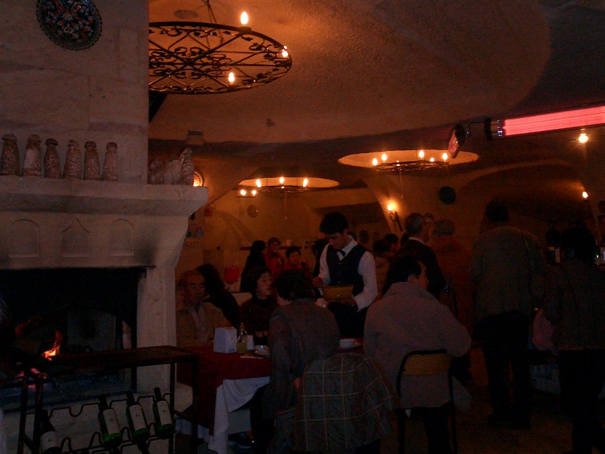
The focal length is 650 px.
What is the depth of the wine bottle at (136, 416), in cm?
291.0
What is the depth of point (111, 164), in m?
3.144
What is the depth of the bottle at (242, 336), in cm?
392.0
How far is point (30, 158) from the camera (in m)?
2.935
